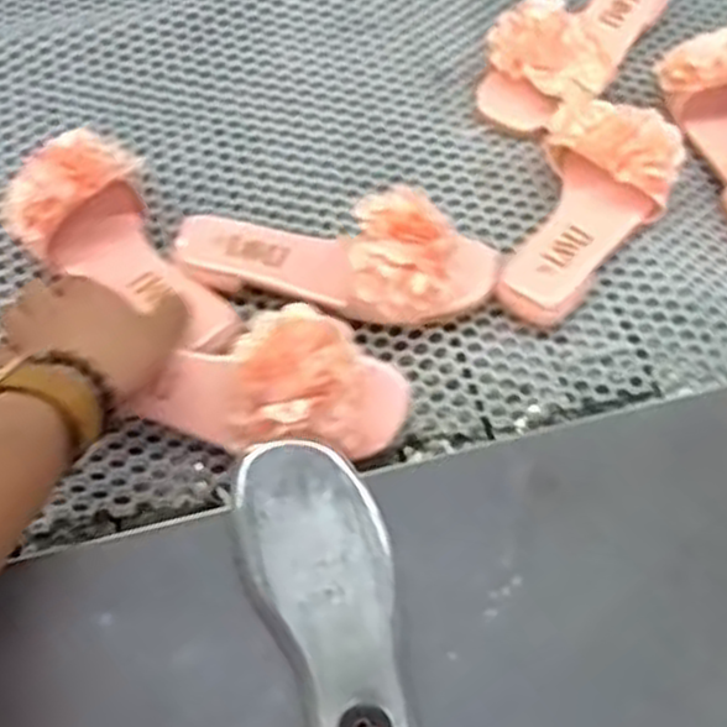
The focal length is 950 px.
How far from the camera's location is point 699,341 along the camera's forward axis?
706 millimetres

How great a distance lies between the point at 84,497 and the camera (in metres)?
0.642

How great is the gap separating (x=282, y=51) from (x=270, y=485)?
0.461 metres

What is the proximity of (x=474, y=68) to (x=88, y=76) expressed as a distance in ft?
1.113

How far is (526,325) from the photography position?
2.342 ft

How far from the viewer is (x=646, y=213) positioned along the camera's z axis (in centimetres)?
74.9

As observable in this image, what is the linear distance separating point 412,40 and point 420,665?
0.577 meters

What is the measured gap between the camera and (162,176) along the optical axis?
0.803 metres

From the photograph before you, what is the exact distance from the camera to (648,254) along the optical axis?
2.447ft

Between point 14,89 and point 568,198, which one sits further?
point 14,89

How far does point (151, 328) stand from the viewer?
0.642m

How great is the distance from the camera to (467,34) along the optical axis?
34.88 inches

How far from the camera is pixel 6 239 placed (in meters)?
0.763

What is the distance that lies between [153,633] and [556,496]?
25.6cm

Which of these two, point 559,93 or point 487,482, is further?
point 559,93

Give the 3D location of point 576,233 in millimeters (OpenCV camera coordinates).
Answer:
(163, -99, 727)

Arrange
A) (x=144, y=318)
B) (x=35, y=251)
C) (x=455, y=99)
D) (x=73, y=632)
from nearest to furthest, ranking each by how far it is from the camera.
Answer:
(x=73, y=632), (x=144, y=318), (x=35, y=251), (x=455, y=99)

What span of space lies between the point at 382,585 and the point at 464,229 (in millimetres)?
332

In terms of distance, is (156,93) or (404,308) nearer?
(404,308)

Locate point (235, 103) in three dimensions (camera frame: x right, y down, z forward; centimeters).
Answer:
(-11.0, -22.4, 84.3)

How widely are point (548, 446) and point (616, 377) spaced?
0.419ft

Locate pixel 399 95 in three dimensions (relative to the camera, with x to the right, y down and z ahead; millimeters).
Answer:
(32, -233, 846)

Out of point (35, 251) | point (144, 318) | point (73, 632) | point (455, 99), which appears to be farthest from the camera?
point (455, 99)
